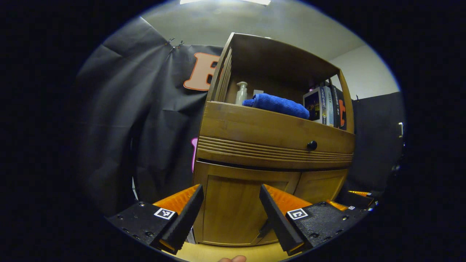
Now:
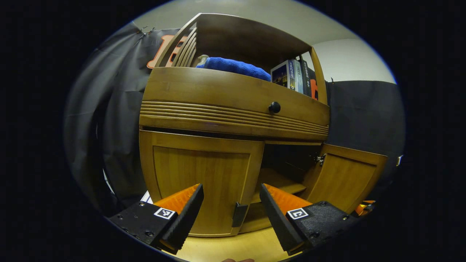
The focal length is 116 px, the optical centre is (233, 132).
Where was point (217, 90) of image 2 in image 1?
[268, 131]
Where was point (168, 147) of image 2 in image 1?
[222, 177]
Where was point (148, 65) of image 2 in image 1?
[185, 85]
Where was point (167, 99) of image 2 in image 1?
[224, 138]
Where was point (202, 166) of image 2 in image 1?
[249, 191]
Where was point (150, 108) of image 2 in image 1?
[210, 144]
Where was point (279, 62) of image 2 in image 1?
[309, 86]
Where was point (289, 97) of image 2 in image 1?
[324, 133]
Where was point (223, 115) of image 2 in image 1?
[272, 153]
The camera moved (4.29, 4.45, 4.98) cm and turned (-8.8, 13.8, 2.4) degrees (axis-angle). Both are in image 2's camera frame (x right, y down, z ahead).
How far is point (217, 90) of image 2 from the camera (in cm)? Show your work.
Same point in image 1: (268, 131)
Lens distortion: too large to triangulate
Depth by eye ≈ 19.5 cm
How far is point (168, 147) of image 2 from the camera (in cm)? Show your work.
Same point in image 1: (222, 177)
Lens distortion: too large to triangulate
Depth by eye ≈ 19.4 cm
